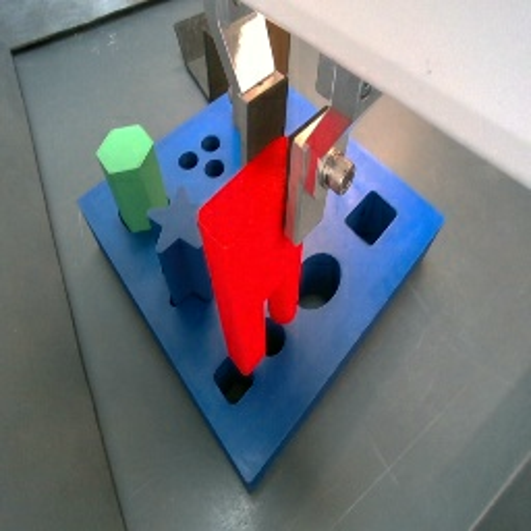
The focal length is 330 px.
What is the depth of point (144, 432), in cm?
25.0
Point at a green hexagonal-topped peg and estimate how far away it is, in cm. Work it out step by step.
Position in the image: (127, 158)
Endpoints: (111, 187), (157, 168)
Size in pixels = √((157 - 111)² + (187 - 168)²) = 50 px
Actual size ≈ 3.5 cm
Distance from the camera = focal length · actual size / size in pixels = 330 · 3.5 / 50 = 23.1 cm
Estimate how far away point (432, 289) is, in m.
0.307
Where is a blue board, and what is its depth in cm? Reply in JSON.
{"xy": [339, 264], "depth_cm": 25.9}
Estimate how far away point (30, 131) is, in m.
0.384
